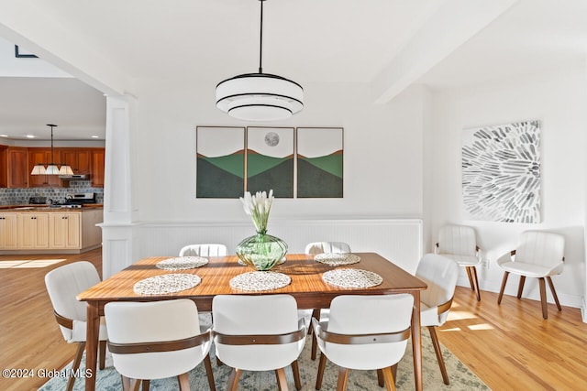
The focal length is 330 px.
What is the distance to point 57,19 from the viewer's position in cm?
243

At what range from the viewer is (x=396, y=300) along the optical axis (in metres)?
1.60

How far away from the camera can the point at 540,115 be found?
3.71 metres

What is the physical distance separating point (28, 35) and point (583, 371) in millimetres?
4424

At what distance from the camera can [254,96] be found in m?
1.88

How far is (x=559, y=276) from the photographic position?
3.60 meters

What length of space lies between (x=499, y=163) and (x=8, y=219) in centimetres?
828

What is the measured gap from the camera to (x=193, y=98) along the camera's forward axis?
404 cm

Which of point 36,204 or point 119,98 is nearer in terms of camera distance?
point 119,98

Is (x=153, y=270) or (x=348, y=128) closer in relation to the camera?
(x=153, y=270)

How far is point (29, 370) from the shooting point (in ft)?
7.52

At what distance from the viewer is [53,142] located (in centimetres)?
833

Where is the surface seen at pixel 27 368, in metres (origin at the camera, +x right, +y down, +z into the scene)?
(-1.89, 1.23, 2.32)

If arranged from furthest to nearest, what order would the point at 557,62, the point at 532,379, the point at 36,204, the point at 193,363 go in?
the point at 36,204, the point at 557,62, the point at 532,379, the point at 193,363

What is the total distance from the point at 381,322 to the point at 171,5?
95.2 inches

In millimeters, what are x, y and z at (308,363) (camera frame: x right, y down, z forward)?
(111, 1233, 2385)

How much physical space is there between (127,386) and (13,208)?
24.2 feet

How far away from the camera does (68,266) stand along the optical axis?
217 centimetres

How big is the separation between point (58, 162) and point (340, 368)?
9004 mm

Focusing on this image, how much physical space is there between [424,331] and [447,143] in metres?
2.52

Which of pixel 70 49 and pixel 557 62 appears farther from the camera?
pixel 557 62

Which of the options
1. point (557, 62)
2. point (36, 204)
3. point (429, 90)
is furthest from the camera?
point (36, 204)

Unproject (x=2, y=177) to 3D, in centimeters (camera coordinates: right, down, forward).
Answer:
(-695, -44, 779)
